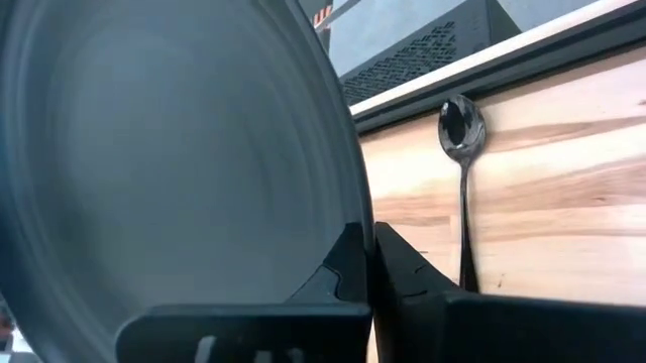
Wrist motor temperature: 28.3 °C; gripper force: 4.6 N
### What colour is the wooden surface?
Light brown

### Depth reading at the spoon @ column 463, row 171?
27 cm

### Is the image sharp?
No, the picture is somewhat soft and blurry, especially at the left.

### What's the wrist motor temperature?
The wrist motor temperature is 28.3 °C.

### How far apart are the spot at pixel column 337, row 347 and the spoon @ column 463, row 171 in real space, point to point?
26 cm

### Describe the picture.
A black gripper is at the edge of a large round grey dish, with a spoon lying on a wooden surface to the right.

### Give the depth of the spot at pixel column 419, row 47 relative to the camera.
70 cm

